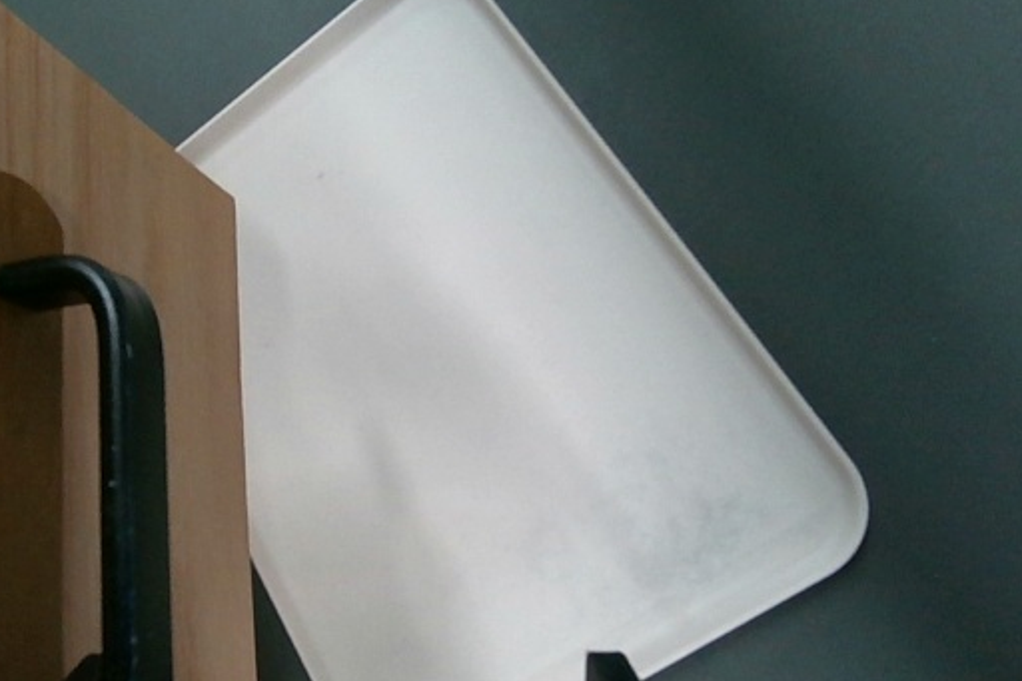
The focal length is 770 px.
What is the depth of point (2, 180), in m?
0.168
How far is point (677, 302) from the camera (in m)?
0.371
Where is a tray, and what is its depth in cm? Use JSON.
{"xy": [529, 450], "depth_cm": 38.3}
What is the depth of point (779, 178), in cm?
36.3
